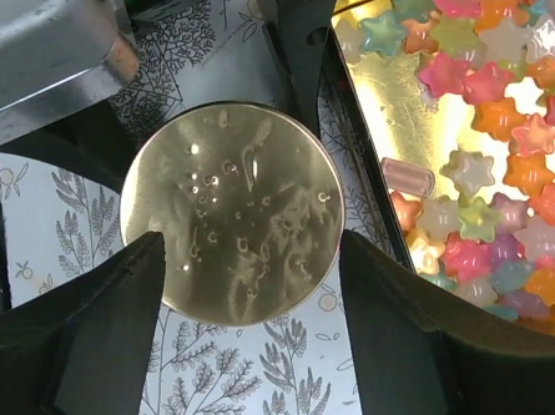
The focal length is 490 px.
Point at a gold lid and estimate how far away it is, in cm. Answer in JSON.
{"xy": [240, 187], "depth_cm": 17.8}
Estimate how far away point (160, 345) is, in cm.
25.8
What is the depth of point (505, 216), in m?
0.231
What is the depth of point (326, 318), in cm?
25.1
